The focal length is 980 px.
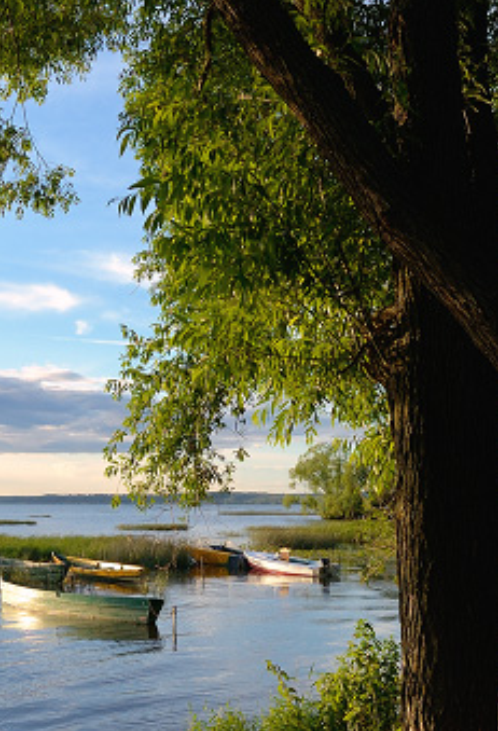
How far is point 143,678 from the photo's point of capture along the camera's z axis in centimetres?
2281

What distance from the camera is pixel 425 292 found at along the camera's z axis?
6.26 m

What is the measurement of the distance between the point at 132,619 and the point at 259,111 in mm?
27801

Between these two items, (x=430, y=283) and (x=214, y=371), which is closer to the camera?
(x=430, y=283)

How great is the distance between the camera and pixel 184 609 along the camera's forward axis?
3824cm

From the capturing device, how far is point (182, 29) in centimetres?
815

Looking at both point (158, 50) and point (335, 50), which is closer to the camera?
point (335, 50)

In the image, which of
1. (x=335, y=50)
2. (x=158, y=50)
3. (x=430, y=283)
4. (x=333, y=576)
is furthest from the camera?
(x=333, y=576)

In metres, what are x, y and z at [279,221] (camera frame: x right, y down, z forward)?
(0.17, -0.83, 6.17)

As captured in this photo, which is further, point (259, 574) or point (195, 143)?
point (259, 574)

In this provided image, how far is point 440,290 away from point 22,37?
5310mm

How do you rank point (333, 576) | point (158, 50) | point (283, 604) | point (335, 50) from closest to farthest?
point (335, 50), point (158, 50), point (283, 604), point (333, 576)

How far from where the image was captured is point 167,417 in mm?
7910

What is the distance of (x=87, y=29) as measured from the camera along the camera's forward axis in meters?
9.51

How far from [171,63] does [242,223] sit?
230cm

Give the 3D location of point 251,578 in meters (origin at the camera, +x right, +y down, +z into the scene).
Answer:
(0.15, 11.56, 52.48)

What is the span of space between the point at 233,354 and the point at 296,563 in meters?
45.2

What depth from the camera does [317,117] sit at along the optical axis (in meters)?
5.30

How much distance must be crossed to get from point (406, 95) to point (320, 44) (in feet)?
2.53

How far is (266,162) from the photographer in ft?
20.5

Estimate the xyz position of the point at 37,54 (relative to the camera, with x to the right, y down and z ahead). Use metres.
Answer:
(-1.94, -2.76, 9.39)

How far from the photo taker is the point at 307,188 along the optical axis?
6.32m

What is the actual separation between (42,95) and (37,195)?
111 centimetres
